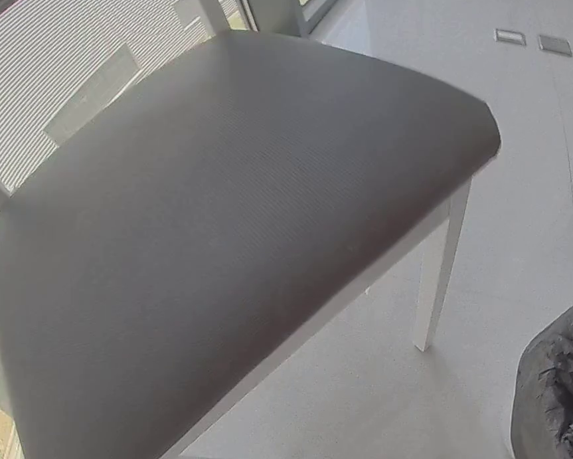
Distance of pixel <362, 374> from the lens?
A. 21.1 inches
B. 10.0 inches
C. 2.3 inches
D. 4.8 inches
A. 21.1 inches
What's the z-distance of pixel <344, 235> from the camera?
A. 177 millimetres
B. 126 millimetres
A. 177 millimetres
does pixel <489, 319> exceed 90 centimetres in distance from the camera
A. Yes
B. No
B. No
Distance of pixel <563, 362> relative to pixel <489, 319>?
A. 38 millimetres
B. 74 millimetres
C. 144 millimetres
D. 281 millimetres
D. 281 millimetres
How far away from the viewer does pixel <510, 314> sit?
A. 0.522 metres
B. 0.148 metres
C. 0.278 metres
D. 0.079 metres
A. 0.522 metres
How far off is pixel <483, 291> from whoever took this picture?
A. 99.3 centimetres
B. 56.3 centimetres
B. 56.3 centimetres
